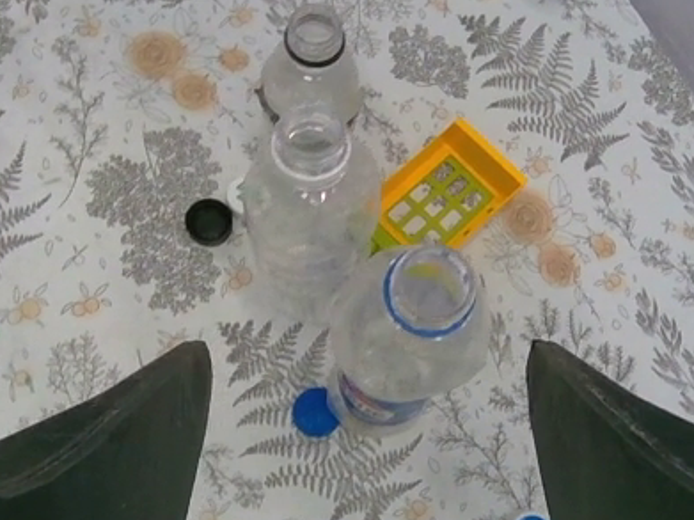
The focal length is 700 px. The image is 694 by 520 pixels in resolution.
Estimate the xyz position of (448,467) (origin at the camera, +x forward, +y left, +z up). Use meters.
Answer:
(0.428, -0.063, -0.129)

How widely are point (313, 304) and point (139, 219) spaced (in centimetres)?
12.8

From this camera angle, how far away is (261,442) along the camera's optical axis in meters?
0.424

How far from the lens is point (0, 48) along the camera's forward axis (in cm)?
49.6

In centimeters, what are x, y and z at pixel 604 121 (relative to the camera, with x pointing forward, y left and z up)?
(52.0, -19.5, 10.5)

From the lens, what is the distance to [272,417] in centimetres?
42.9

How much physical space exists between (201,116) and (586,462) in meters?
0.430

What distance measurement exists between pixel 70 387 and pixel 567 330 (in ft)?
1.045

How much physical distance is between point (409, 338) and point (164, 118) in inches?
12.25

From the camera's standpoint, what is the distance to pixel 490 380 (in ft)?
1.470

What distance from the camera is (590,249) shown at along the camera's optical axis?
485 mm

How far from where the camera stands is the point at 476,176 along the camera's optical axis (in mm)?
492

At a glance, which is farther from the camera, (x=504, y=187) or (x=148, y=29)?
(x=148, y=29)

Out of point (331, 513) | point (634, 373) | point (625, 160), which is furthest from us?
point (625, 160)

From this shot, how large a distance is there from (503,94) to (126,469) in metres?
0.470

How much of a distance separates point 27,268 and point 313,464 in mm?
218

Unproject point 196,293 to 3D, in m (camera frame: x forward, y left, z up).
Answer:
(0.450, 0.096, -0.022)

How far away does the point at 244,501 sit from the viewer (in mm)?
412

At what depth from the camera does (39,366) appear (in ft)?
1.403

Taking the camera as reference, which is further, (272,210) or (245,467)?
(245,467)

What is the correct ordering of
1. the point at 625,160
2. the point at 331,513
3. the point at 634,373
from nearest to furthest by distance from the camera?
the point at 331,513 → the point at 634,373 → the point at 625,160

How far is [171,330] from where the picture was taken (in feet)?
1.448

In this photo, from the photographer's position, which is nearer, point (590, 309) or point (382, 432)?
point (382, 432)
